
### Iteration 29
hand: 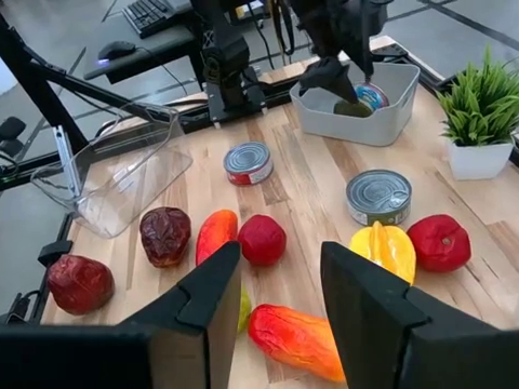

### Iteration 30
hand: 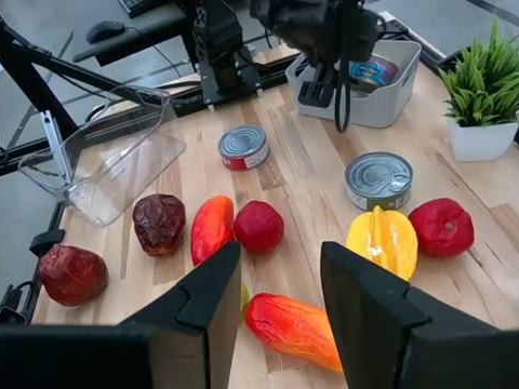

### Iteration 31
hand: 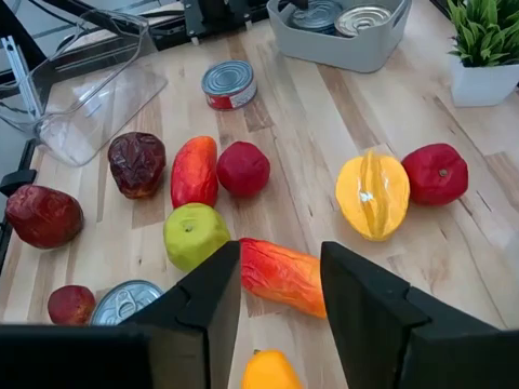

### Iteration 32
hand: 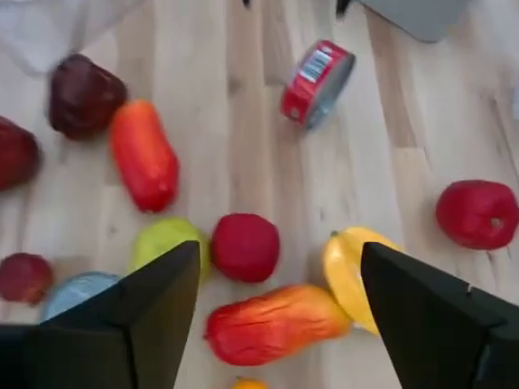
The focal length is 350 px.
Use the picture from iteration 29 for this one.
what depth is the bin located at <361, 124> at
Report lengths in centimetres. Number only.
58.8
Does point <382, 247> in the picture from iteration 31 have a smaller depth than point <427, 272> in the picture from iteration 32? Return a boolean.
false
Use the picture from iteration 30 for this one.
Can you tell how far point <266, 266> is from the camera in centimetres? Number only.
45.7
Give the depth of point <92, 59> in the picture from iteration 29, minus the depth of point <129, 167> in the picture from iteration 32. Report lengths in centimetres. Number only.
76.7
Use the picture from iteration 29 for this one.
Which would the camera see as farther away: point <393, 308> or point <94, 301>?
point <94, 301>
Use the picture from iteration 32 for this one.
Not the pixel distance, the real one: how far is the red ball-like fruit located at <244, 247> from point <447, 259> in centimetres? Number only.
20.7
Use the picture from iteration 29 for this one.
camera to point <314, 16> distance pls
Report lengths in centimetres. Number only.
49.2
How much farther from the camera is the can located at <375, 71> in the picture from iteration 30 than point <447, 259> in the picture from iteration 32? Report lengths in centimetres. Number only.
21.8
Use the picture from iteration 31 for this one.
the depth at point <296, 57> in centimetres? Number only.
59.2
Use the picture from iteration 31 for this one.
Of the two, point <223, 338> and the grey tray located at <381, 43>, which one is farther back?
grey tray located at <381, 43>
